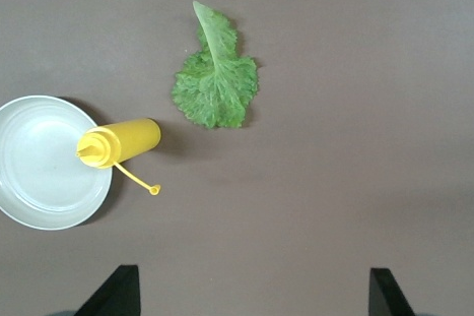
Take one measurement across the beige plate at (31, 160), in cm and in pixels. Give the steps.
Actual span: about 19.8 cm
Opposite edges: (17, 98), (66, 227)
Span in pixels = sqrt((66 - 17)^2 + (227 - 98)^2) = 138 px
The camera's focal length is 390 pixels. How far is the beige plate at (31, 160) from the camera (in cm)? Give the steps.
Depth = focal length * actual span / span in pixels = 390 * 19.8 / 138 = 56.0 cm
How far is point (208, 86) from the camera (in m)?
0.55
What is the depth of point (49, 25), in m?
0.56
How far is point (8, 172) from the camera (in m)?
0.58
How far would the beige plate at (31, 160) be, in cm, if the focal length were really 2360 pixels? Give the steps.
Depth = focal length * actual span / span in pixels = 2360 * 19.8 / 138 = 338.6 cm
